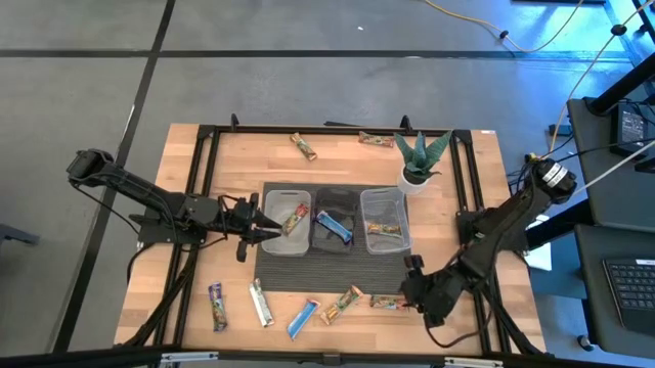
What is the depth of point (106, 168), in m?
0.746
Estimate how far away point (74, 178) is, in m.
0.753
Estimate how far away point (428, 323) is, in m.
0.779
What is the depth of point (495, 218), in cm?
87.8
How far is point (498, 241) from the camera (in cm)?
68.9
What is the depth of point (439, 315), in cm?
79.7
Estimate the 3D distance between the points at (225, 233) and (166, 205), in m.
0.157
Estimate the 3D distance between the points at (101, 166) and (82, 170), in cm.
4.1
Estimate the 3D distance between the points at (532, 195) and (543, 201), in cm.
2.3
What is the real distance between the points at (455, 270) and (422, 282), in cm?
9.9
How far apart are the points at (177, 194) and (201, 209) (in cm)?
11.3
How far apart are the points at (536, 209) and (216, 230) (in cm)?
72.4
